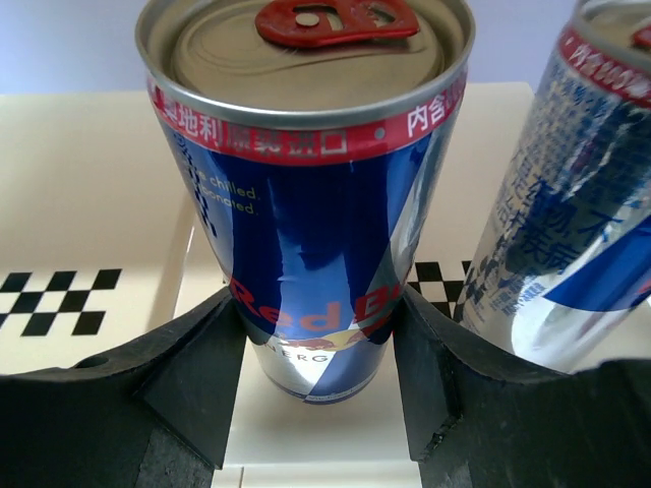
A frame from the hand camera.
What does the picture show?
A close view of a Red Bull can between two black gripper fingers, with another can to its right.
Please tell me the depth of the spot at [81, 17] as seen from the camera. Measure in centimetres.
30.7 cm
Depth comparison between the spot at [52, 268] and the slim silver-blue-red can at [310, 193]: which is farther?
the spot at [52, 268]
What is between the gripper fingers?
A Red Bull can.
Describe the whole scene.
Two dark gripper fingers are on either side of a blue and silver Red Bull can with a red pull tab. A second blue and silver can, partly cut off, stands to the right. The surface behind them is pale, with black-and-white checkered patches.
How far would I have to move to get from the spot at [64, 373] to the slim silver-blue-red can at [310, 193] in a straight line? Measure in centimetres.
5.2 cm
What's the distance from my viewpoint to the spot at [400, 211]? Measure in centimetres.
6.9 cm
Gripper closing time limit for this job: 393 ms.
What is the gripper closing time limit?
The gripper closing time limit is 393 ms.
